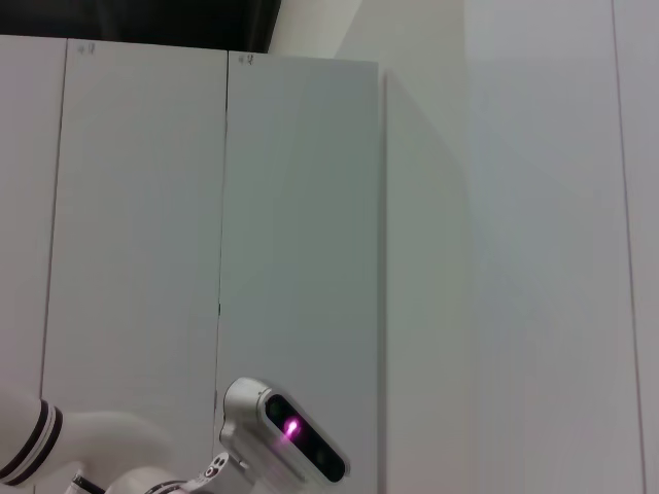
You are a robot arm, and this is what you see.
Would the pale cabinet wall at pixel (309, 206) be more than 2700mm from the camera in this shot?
no
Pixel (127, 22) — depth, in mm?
3070mm
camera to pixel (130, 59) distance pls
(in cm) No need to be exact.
141cm
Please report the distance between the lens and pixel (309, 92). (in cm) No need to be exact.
145cm
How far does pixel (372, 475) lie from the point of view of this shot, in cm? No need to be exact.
139cm
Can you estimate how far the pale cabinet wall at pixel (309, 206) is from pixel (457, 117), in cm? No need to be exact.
47cm
